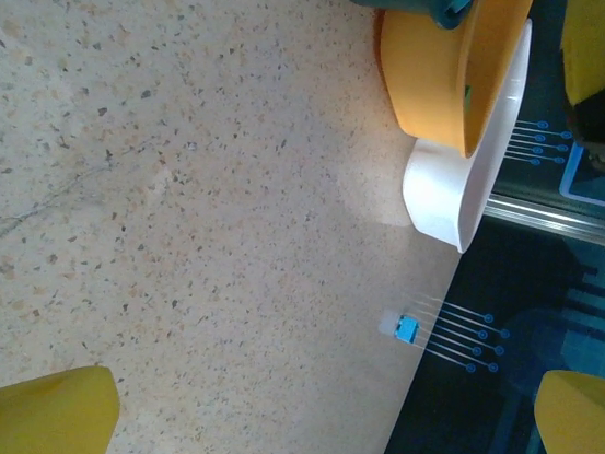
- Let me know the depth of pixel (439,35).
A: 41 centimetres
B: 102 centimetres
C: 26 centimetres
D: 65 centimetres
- C
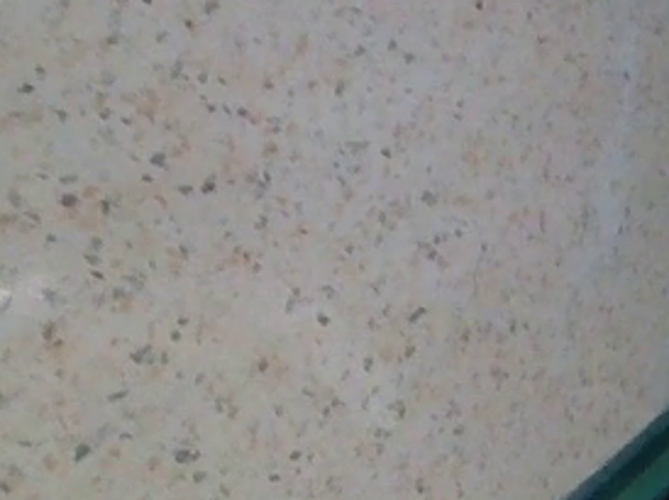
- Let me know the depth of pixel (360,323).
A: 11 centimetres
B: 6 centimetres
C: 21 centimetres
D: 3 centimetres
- C
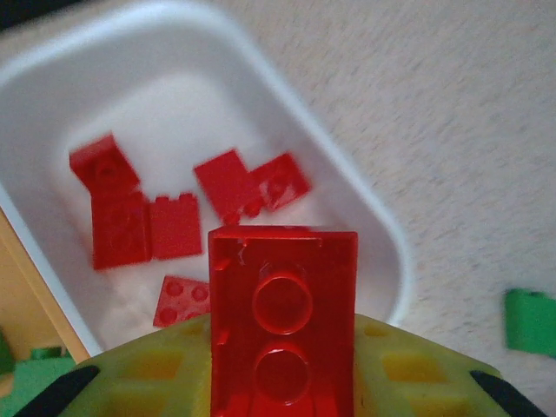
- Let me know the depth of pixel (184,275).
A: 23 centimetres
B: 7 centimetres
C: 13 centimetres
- A
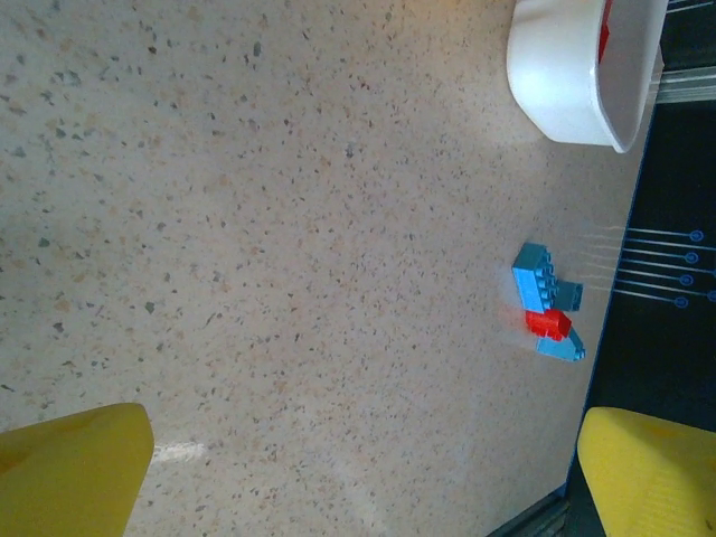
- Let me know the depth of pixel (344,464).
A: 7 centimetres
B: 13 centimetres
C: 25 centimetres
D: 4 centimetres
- C
